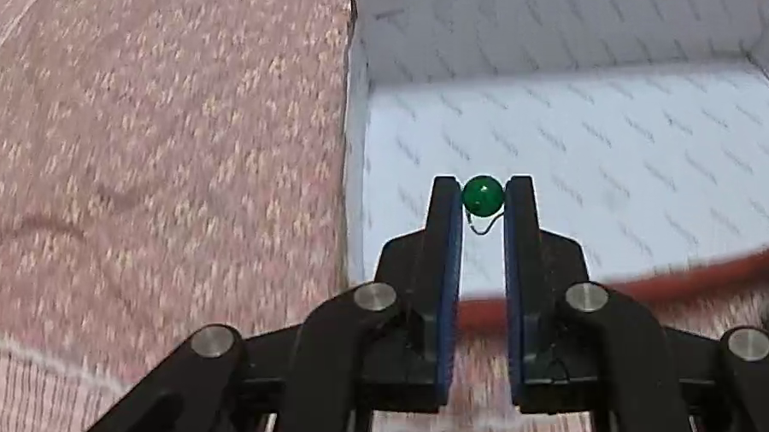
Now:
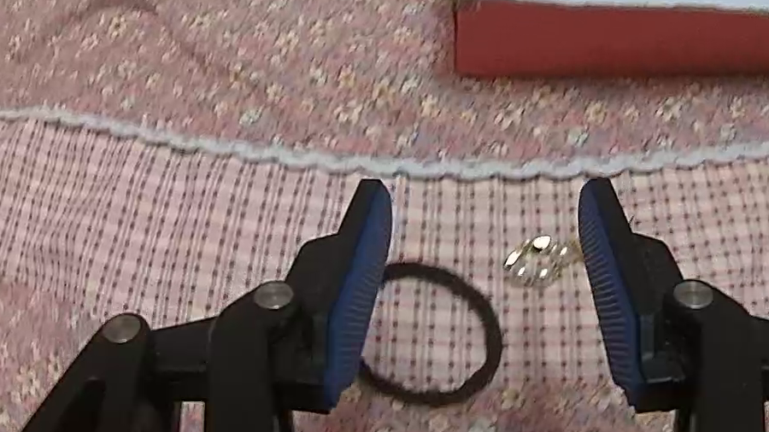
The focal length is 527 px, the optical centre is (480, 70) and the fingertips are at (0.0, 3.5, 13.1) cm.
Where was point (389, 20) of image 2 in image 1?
[297, 270]
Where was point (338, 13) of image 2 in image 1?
[248, 261]
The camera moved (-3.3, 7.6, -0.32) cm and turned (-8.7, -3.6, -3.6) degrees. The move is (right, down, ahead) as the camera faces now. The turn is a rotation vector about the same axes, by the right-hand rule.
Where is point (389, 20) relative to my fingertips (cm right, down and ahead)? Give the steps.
Match in image 1: (297, 270)
Lens distortion: too large to triangulate
Depth by eye ≈ 24.1 cm
Right of the camera = (x - centre x) * depth / focal length = (389 - 480) * 24.1 / 527 = -4.2 cm
Down from the camera = (y - centre y) * depth / focal length = (20 - 70) * 24.1 / 527 = -2.3 cm
Offset = (right, down, depth) - fingertips = (-4.2, -2.3, 24.1) - (0.0, 3.5, 13.1) = (-4.2, -5.8, 11.0) cm
Between the fingers? no
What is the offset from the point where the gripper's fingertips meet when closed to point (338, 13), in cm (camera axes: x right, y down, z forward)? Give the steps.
Match in image 1: (248, 261)
Lens distortion: too large to triangulate
Depth by eye ≈ 24.3 cm
Right of the camera ≈ -6.7 cm
Down from the camera ≈ -2.7 cm
Offset = (right, down, depth) - fingertips = (-6.7, -2.7, 24.3) - (0.0, 3.5, 13.1) = (-6.7, -6.2, 11.2) cm
Between the fingers? no
